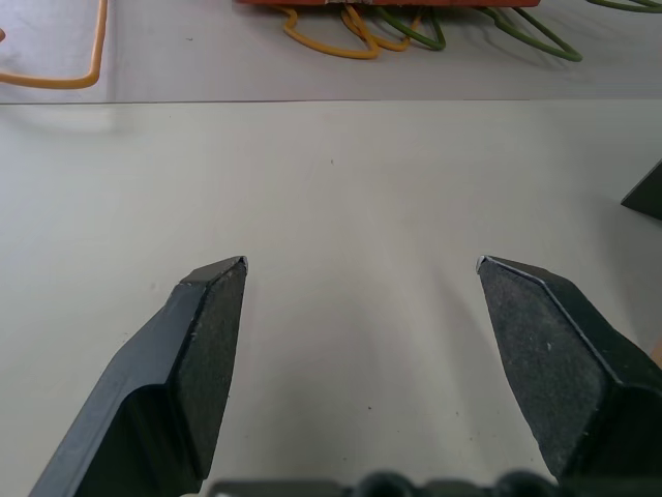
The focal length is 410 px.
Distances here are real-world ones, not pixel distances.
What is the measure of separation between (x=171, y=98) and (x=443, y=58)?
157mm

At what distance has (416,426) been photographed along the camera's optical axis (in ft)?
0.346

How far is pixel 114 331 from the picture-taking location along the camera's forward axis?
0.357 ft

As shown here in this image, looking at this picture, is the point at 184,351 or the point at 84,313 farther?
the point at 84,313

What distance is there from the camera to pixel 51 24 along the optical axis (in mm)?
206

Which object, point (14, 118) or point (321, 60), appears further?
point (321, 60)

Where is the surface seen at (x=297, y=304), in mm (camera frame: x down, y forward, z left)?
(17, 123, 10)

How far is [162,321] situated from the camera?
0.070m

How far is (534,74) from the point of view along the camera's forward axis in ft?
0.807

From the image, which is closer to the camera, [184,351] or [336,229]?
[184,351]

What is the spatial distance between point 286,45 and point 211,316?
19.4 centimetres

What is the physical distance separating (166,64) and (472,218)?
0.531 ft

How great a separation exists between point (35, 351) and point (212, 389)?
0.061m

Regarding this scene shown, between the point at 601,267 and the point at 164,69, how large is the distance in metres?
0.208

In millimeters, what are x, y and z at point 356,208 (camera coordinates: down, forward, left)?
(-16, 154, -10)

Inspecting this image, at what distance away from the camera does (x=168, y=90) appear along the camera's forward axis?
0.185m

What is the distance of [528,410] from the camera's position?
7.9cm

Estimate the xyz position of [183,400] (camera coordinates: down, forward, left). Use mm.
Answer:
(23, 62, 23)

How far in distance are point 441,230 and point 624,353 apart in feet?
0.305

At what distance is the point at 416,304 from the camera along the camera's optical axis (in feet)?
0.427

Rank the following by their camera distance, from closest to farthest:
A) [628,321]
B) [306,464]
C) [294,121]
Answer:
1. [306,464]
2. [628,321]
3. [294,121]

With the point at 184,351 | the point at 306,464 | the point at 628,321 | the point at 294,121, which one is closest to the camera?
the point at 184,351

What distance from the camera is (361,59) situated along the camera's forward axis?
0.226 meters
